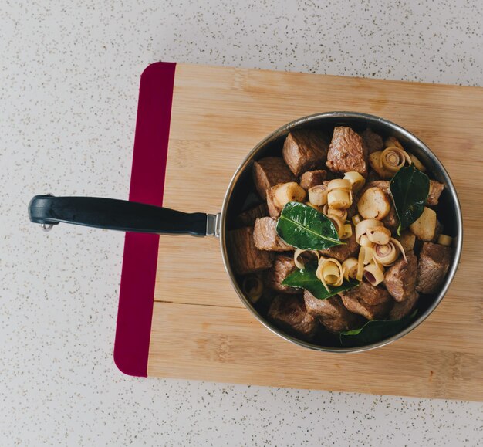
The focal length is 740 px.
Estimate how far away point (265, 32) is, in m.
0.76
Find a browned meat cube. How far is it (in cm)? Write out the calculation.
Position in the image: (331, 313)
Edges: (303, 297), (358, 326)
Span in pixels = √((358 − 303)² + (326 − 297)²) = 62 px
Real span ≈ 5.2 cm
Depth = focal length × real span ÷ span in pixels = 740 × 5.2 ÷ 62 = 62.1 cm
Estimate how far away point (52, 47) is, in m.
0.78
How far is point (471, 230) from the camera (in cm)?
69.8
